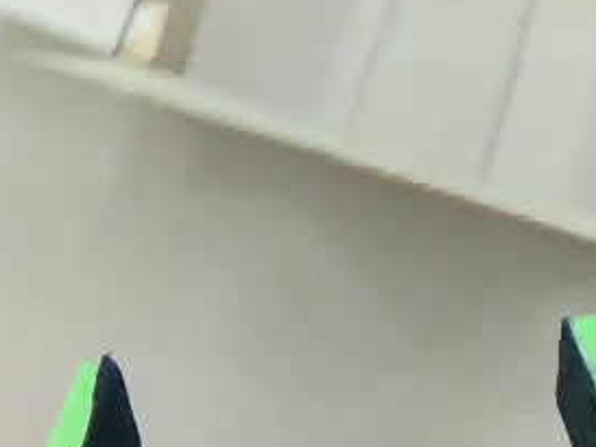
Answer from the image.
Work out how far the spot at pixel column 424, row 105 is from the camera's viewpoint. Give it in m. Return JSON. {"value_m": 0.512}
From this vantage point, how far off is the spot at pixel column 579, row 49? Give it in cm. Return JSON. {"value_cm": 50.2}
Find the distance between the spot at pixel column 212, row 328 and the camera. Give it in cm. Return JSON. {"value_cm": 52.2}
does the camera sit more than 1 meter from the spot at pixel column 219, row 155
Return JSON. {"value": false}
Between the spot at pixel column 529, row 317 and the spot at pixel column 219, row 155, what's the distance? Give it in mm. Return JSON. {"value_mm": 231}
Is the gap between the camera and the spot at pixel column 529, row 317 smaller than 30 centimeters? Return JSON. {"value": false}
